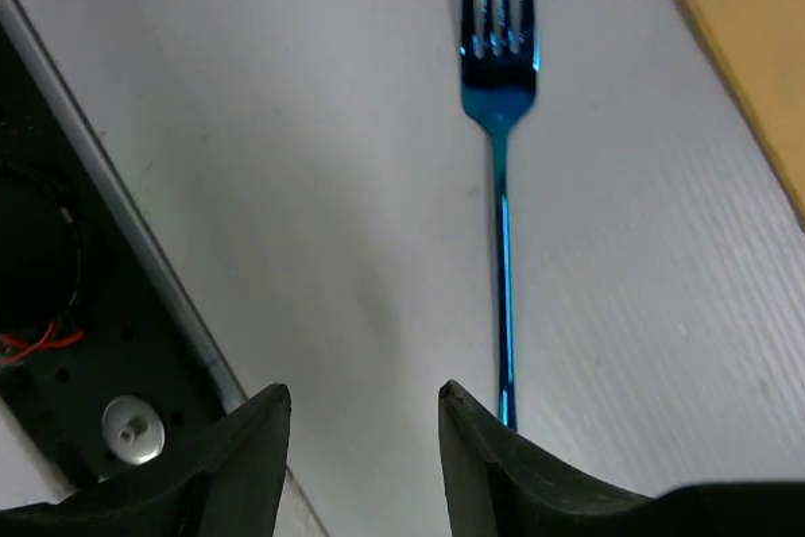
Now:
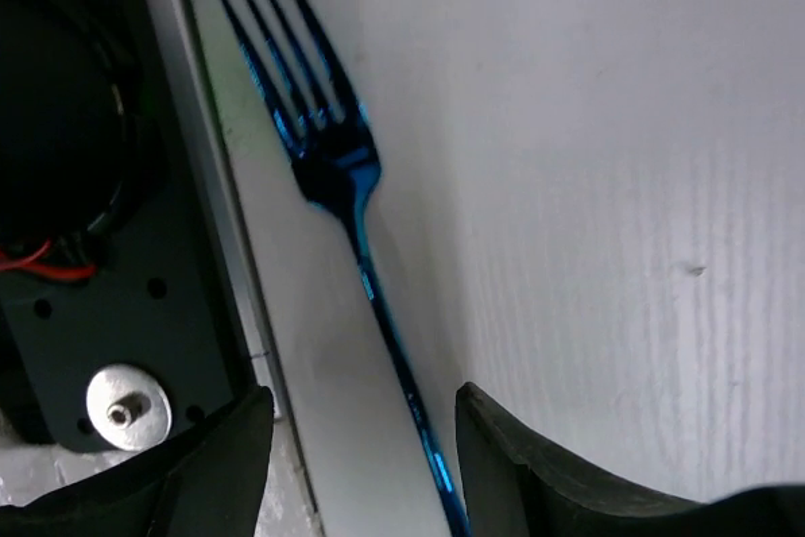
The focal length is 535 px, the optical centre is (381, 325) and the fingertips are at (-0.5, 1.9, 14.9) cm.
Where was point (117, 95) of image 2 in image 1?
[66, 212]
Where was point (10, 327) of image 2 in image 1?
[44, 394]
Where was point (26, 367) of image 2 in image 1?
[58, 419]
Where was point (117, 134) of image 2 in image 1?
[71, 238]
